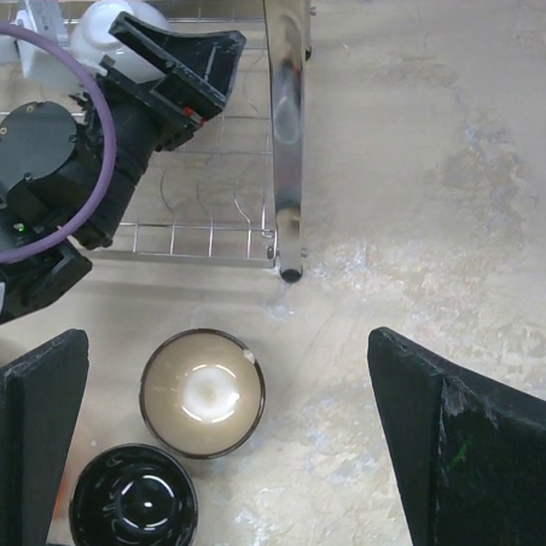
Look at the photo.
<question>how far forward along the tool axis is the dish rack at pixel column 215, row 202 relative to the finger tips
Options: 206 mm | 317 mm</question>
<answer>317 mm</answer>
<question>I want to know the distance between the gripper fingertips and the black bowl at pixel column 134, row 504.
Options: 229 mm | 358 mm</question>
<answer>358 mm</answer>
<question>Where does the dish rack sit laterally compared with the fingertips?</question>
<answer>15 mm to the left</answer>
